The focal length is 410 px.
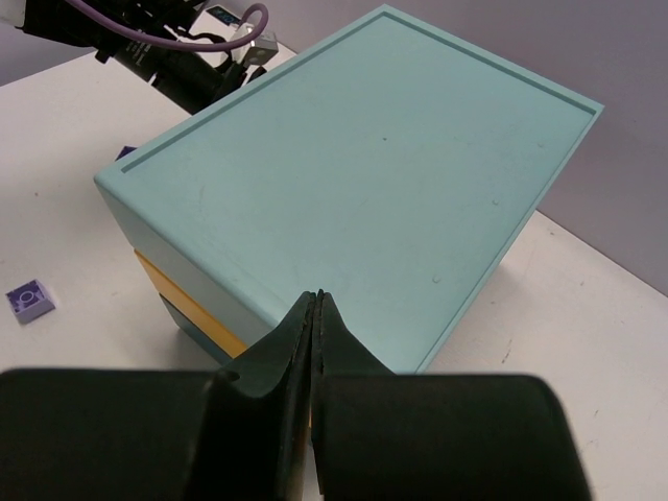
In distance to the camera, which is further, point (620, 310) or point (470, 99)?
point (620, 310)

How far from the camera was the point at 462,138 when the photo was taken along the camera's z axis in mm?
308

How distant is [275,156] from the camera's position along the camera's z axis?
281mm

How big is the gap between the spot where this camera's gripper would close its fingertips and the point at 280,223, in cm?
11.0

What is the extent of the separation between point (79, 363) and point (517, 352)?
1.562 ft

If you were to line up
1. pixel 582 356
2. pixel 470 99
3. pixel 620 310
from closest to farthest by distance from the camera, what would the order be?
pixel 470 99
pixel 582 356
pixel 620 310

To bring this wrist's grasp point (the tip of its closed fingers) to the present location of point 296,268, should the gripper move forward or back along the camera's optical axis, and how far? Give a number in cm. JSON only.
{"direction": "forward", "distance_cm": 8.4}

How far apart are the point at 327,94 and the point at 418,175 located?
105 millimetres

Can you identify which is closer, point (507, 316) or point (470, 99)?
point (470, 99)

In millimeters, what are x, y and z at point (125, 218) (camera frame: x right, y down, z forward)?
(-137, -25, 267)

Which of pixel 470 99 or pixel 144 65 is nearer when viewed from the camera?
pixel 470 99

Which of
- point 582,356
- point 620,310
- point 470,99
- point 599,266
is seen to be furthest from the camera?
point 599,266

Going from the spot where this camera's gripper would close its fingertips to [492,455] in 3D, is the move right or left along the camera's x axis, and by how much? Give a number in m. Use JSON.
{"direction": "right", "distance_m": 0.018}

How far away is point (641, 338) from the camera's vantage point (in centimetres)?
49.1

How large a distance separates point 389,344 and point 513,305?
347 millimetres

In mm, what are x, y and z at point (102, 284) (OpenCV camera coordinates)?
(-268, 32, 470)

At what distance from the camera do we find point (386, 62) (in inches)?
14.03

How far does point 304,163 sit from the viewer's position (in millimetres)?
280

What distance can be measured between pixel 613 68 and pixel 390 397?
540 millimetres

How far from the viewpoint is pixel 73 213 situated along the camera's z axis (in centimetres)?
52.2

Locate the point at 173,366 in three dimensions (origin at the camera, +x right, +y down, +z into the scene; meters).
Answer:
(-0.168, 0.115, 0.426)

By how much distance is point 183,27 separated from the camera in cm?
40.1

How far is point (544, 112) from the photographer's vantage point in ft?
1.10

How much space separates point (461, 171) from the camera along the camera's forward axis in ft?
0.94

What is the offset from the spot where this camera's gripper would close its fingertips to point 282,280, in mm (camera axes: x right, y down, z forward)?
(-23, -3, 79)

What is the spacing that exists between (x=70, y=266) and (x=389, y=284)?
1.388 feet

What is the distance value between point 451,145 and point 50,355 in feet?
1.45
